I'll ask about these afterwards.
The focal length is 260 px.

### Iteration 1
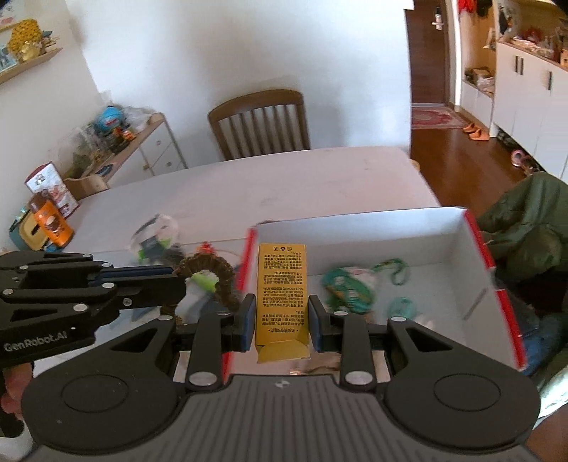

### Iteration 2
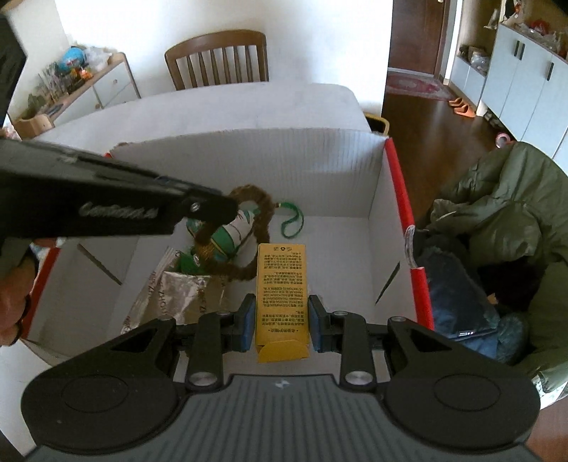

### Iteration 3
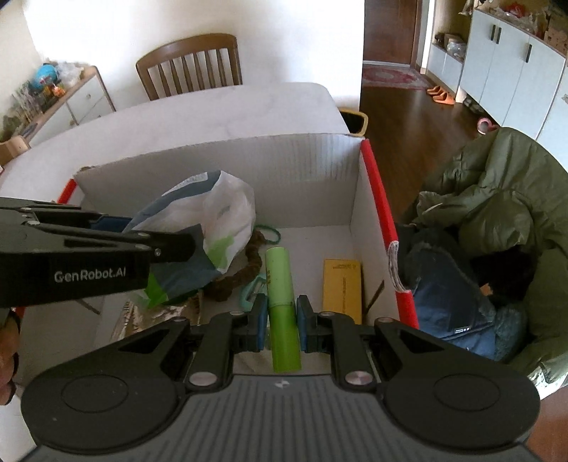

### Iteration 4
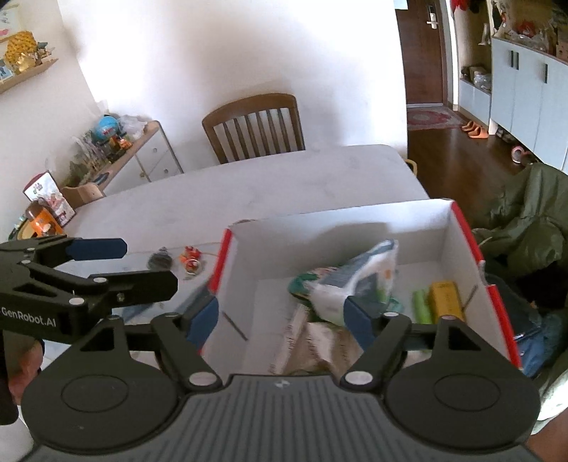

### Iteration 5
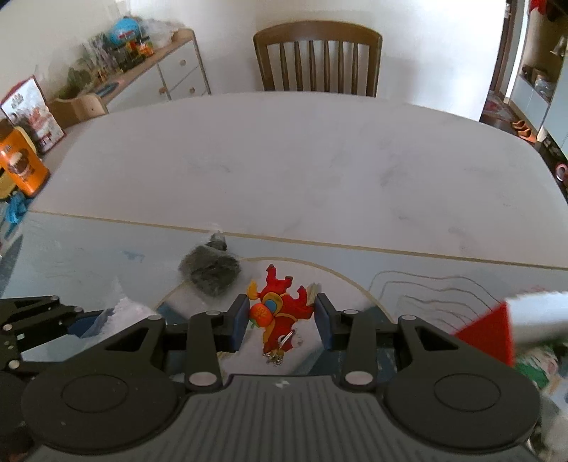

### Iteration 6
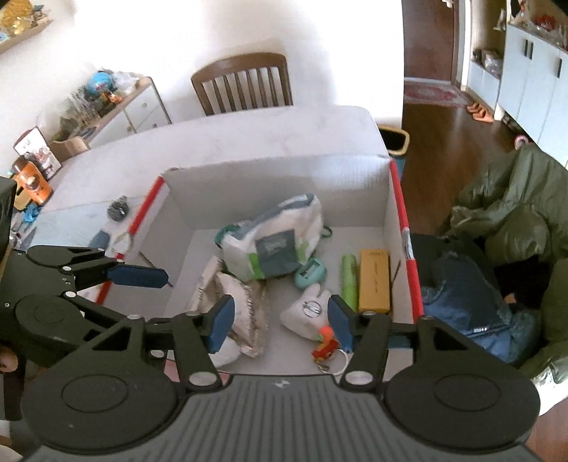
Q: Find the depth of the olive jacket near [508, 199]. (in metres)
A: ~0.415 metres.
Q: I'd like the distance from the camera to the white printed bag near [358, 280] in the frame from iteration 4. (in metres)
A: ~0.246 metres.
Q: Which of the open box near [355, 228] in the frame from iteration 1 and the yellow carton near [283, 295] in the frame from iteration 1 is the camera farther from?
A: The open box.
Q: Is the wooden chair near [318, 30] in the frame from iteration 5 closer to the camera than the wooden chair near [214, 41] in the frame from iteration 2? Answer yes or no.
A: Yes.
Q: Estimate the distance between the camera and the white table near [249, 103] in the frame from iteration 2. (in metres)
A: ~0.453 metres.
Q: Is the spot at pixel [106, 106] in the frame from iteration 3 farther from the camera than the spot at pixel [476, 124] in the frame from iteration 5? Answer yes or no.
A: Yes.
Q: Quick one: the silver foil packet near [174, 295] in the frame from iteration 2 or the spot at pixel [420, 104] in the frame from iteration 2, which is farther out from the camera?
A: The spot at pixel [420, 104] in the frame from iteration 2.
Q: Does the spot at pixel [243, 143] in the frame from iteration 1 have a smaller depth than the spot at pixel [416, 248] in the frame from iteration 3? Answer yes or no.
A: No.
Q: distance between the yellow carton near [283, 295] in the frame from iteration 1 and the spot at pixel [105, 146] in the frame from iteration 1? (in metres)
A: ~1.350 metres.
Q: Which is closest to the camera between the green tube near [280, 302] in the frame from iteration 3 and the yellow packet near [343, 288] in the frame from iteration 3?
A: The green tube.
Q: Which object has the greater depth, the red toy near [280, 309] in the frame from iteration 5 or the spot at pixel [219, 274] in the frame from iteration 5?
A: The spot at pixel [219, 274] in the frame from iteration 5.
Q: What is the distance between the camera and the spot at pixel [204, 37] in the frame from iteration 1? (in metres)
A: ~0.940 metres.
